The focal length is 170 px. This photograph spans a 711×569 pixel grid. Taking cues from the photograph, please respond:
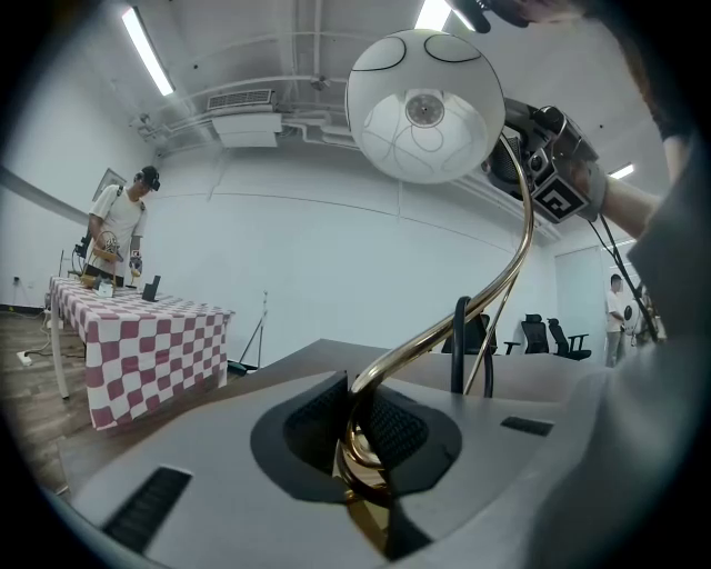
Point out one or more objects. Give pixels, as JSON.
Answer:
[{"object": "shade", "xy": [426, 106]}, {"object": "curved brass stem", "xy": [474, 307]}]

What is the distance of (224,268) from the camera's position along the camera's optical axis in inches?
63.81

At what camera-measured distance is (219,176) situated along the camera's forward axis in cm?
169.1

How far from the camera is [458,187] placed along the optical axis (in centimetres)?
219.0

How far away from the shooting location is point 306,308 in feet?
5.661

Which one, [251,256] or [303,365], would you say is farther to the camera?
[251,256]

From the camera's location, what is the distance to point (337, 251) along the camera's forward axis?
71.94 inches

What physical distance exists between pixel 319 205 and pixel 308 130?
3.065 ft

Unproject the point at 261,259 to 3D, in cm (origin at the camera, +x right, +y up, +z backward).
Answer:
(-102.8, 26.7, -169.7)

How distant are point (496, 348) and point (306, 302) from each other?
2.257 metres

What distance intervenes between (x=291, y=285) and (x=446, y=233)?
205.6 centimetres

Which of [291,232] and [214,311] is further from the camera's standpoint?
[291,232]

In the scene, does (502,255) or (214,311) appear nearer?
(214,311)

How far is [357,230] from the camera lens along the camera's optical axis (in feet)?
6.178

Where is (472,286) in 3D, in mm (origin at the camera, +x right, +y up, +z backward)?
(1624, -35, -2033)

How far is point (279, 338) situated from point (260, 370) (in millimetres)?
1511

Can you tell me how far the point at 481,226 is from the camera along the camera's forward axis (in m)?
2.179

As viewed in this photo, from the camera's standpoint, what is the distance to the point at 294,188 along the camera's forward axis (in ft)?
5.988
